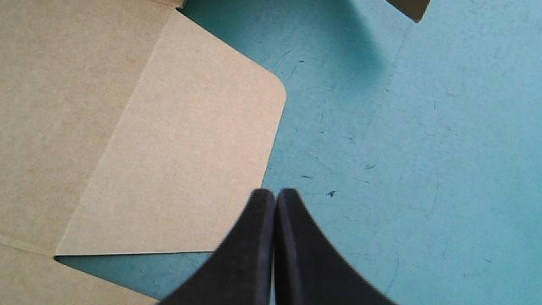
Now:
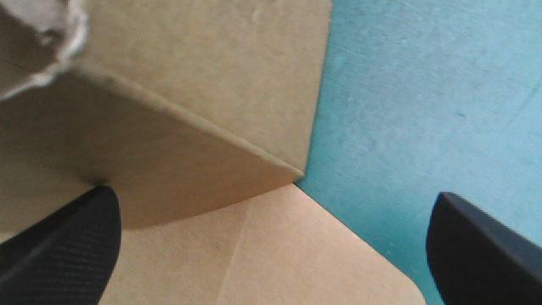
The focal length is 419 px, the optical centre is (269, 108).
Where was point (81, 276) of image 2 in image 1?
on the gripper
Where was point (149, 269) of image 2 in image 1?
[77, 84]
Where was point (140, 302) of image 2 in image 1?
[67, 106]
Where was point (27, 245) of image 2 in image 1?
on the gripper
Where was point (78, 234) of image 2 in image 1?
on the gripper
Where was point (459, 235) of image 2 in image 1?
on the gripper
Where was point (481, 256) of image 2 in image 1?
on the gripper
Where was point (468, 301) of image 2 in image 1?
on the gripper
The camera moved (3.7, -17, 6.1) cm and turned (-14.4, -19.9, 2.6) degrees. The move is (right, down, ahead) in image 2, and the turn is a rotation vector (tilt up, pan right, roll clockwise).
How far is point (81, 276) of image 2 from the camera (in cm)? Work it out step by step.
In image 1: it moves with the camera, so can't triangulate
Depth ≈ 10.1 cm
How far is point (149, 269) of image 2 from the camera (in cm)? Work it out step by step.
In image 1: (77, 84)
Lens distortion: small
Corrected for the turn = (77, 84) rotated by (14.4, 19.9, -2.6) degrees = (227, -14)
Disparity in y = -14 - 269 = -283 px
Pixels from centre = -14 - 108 = -122 px
Depth = (focal length · move down - pixels from centre · move ahead) / disparity = (419 · (-17) - (-122) · 6.1) / (-283) = (-7123 - (-744.2)) / (-283) = -6378.8 / (-283) = 22.5 cm
